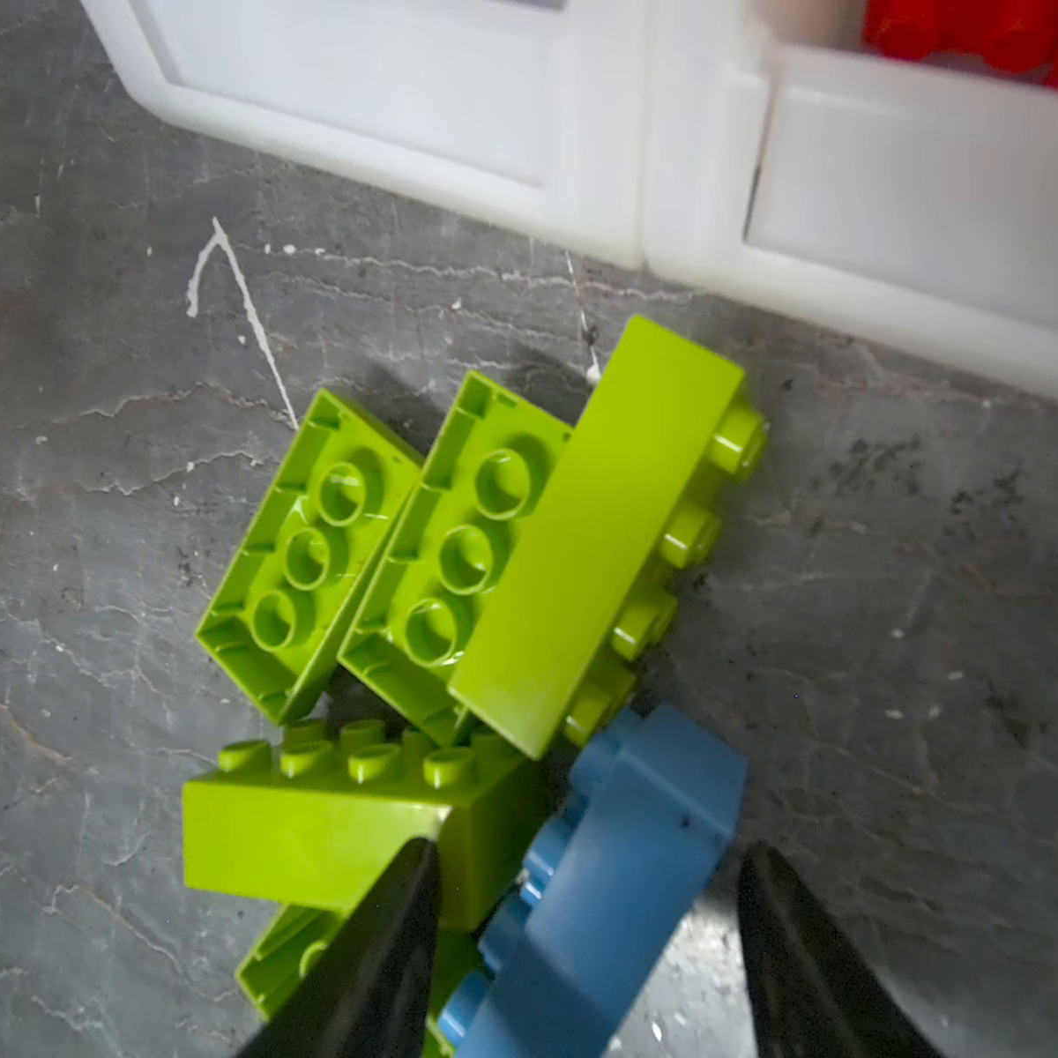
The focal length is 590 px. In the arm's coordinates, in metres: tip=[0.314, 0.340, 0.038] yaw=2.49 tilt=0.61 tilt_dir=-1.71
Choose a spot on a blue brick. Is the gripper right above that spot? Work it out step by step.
Blue brick: at (644, 796)
Where the gripper would land: (590, 867)
Gap right in the picture ≈ 0.010 m
Gap up in the picture ≈ 0.014 m
Picture right, in the arm's axes = (cos(yaw), sin(yaw)) = (cos(2.49), sin(2.49)) = (-0.795, 0.606)
Picture up, in the arm's axes = (-sin(yaw), cos(yaw)) = (-0.606, -0.795)
Move = gap right * picture right + gap up * picture up = 0.010 * (-0.795, 0.606) + 0.014 * (-0.606, -0.795) = (-0.016, -0.005) m
New position = tip + move = (0.314, 0.340) + (-0.016, -0.005) = (0.298, 0.335) m
Length of the move = sqrt((-0.016)^2 + (-0.005)^2) = 0.017 m
Lined up (within 0.02 m)? 0.017 < 0.02, so yes
